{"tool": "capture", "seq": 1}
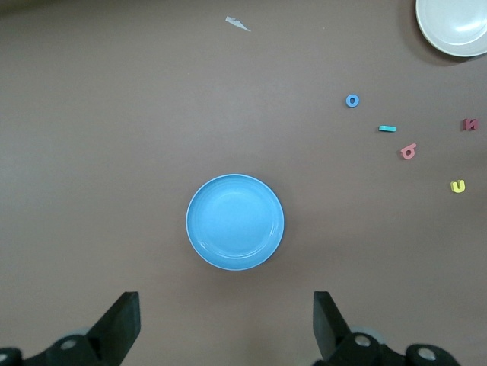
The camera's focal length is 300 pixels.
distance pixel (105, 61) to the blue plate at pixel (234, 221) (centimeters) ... 41.3
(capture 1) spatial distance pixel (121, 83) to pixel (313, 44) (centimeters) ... 39.2
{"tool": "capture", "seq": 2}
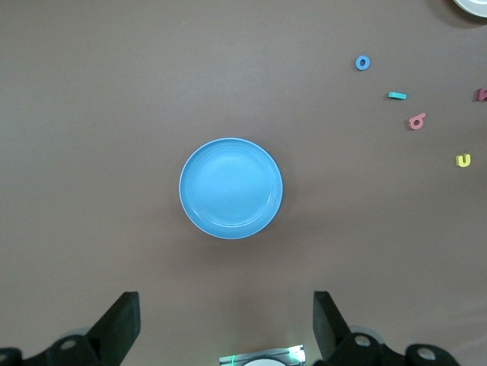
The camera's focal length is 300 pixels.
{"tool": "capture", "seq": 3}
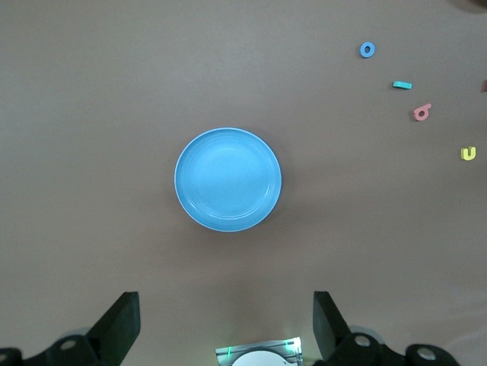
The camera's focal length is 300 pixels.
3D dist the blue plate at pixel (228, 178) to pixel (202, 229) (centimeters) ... 11.9
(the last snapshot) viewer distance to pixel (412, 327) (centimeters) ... 65.6
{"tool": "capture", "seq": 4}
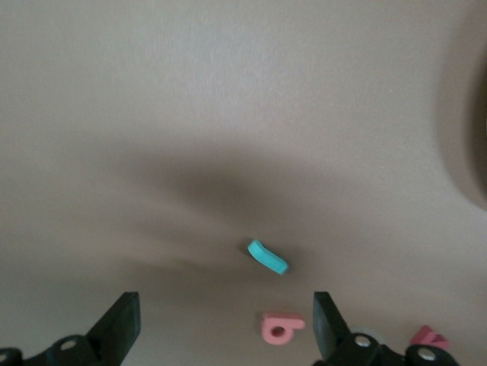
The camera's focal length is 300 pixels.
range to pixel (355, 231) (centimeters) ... 22.9
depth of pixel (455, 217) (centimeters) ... 23.2
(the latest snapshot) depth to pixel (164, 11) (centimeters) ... 18.4
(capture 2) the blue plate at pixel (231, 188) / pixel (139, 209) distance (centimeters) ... 19.1
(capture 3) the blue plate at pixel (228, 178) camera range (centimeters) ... 56.3
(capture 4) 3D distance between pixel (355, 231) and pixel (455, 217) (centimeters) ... 8.3
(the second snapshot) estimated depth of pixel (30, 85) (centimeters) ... 54.1
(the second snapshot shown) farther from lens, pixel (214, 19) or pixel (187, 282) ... pixel (187, 282)
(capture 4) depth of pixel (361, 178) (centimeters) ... 21.9
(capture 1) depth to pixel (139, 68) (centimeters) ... 58.8
